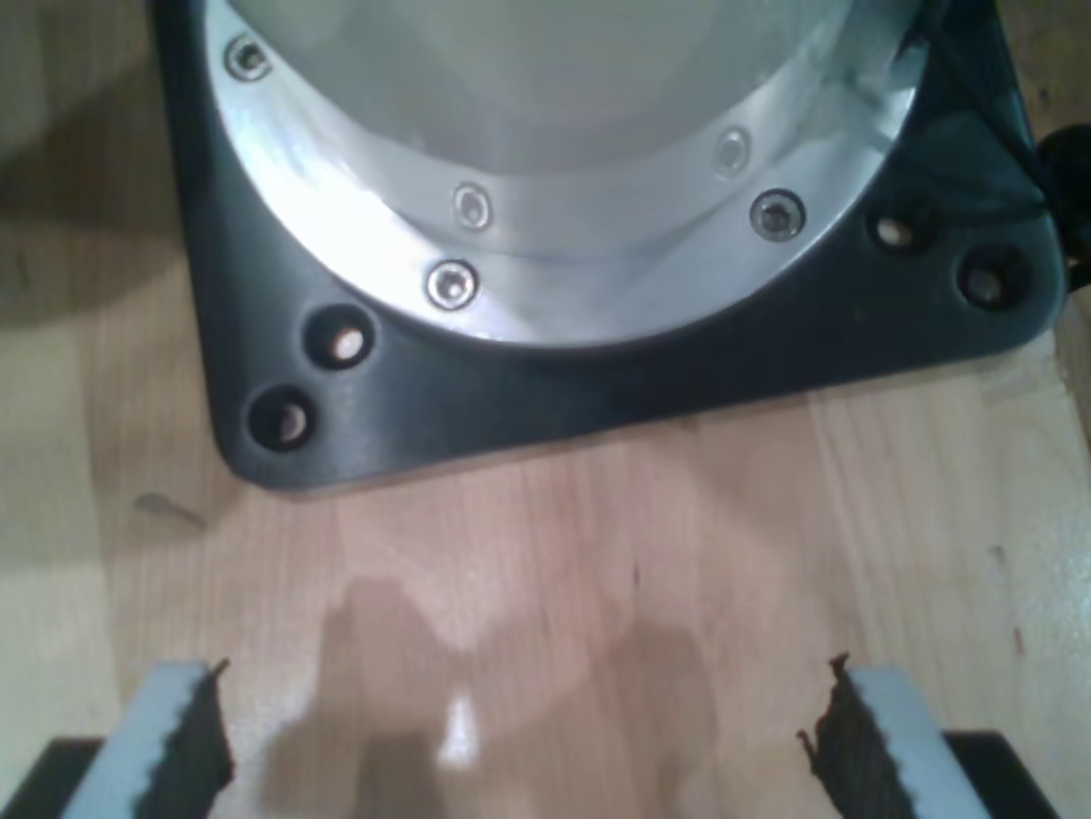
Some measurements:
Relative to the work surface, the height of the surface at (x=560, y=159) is 1.9 inches.
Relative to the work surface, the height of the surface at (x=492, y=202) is 1.2 inches.
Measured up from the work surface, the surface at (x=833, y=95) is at 0.7 inches.
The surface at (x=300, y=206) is 0.6 inches above the work surface.
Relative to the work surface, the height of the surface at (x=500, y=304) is 0.6 inches.
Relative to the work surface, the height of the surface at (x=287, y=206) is 0.6 inches.
